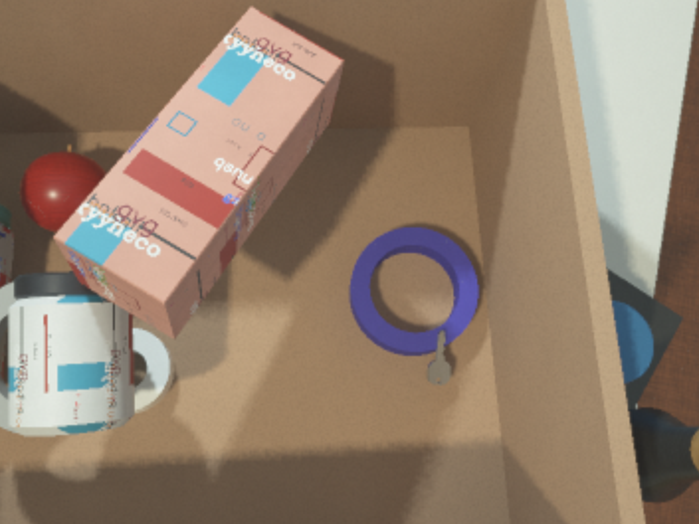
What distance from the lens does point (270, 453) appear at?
56.8cm

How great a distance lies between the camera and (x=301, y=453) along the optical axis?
0.570 metres

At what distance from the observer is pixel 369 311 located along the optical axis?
1.904ft

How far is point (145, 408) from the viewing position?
0.564 meters

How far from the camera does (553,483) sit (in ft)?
1.505

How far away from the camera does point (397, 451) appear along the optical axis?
0.574 m

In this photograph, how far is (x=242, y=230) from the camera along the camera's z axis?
44.0 cm

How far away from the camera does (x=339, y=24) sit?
49.6 centimetres

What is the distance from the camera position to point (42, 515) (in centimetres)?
54.7

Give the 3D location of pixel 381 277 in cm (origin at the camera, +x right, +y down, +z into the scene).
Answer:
(2.8, 1.4, 61.4)
